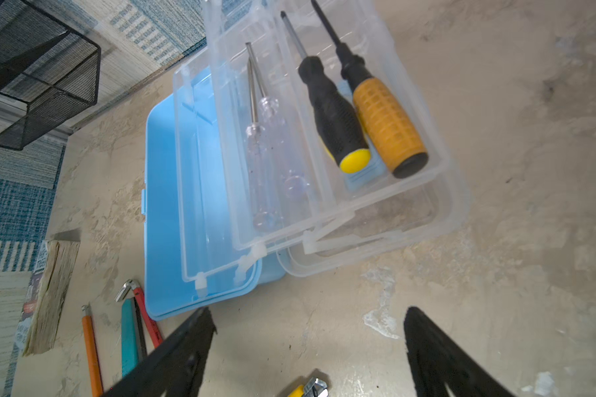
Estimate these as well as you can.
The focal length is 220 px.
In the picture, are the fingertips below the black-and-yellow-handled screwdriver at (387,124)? yes
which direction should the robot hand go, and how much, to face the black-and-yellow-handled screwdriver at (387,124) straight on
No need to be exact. right 4 cm / up 7 cm
